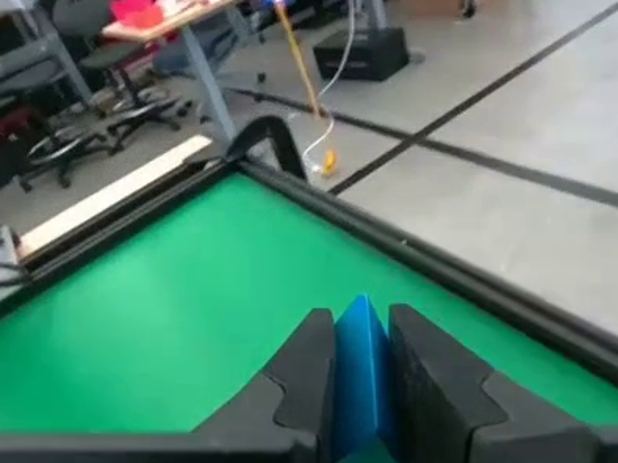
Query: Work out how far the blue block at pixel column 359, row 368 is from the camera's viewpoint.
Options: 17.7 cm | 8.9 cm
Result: 8.9 cm
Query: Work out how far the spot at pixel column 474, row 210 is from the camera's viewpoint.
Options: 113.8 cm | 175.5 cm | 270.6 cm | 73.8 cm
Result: 175.5 cm
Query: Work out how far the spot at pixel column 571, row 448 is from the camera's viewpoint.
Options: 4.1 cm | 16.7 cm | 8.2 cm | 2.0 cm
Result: 4.1 cm
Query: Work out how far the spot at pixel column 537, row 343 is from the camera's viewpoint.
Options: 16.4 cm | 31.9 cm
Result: 31.9 cm
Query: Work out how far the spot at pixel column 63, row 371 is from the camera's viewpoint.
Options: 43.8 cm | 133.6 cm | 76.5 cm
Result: 43.8 cm
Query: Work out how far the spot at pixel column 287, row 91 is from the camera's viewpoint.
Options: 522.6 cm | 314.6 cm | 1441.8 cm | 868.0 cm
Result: 314.6 cm
